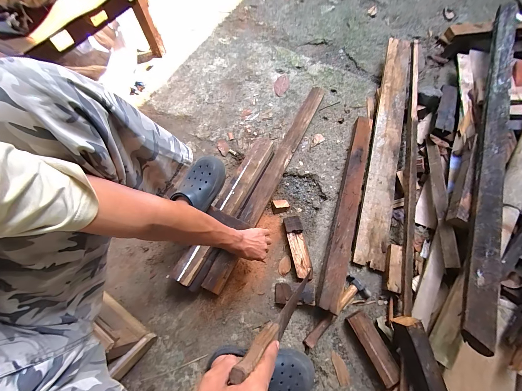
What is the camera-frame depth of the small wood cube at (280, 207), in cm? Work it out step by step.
Edge pixels: (271, 206), (290, 206)
Real size across the line of sight ≈ 6.6 cm
Size in the image = 290 − 271 = 19 px
Focal length ≈ 230 px
Distance = focal length × real size / size in the image = 230 × 6.6 / 19 = 79.9 cm
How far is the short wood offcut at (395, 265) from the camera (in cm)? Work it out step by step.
Edge pixels: (395, 244), (393, 292)
Real size across the line of sight ≈ 14.8 cm
Size in the image = √((395 − 393)² + (292 − 244)²) = 48 px
Distance = focal length × real size / size in the image = 230 × 14.8 / 48 = 70.9 cm
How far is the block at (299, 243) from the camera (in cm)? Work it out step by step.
Edge pixels: (290, 216), (305, 277)
Real size across the line of sight ≈ 20.6 cm
Size in the image = √((305 − 290)² + (277 − 216)²) = 63 px
Distance = focal length × real size / size in the image = 230 × 20.6 / 63 = 75.2 cm
